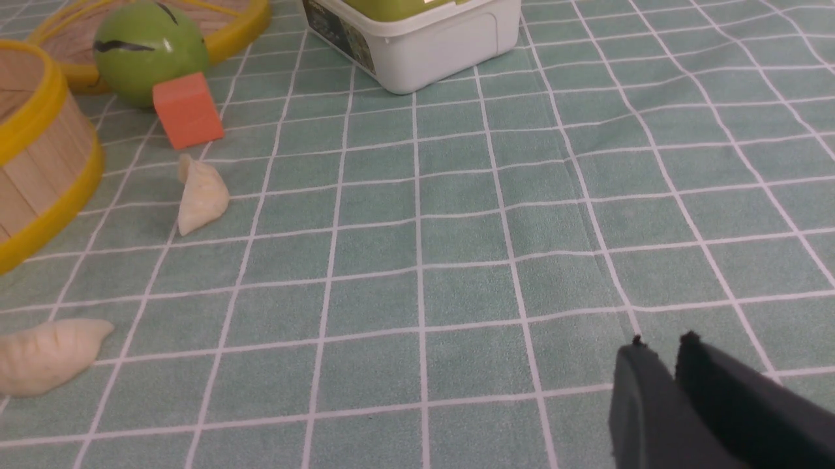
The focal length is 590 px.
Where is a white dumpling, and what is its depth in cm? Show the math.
Location: (47, 352)
Edges: (45, 322), (64, 383)
Apparent span = √((64 - 45)² + (383 - 322)²) = 64 px
Physical span ≈ 2.9 cm
Depth = focal length · physical span / apparent span = 590 · 2.9 / 64 = 26.7 cm
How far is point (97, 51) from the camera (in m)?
0.41
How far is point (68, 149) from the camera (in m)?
0.36
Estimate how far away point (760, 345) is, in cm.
23.9
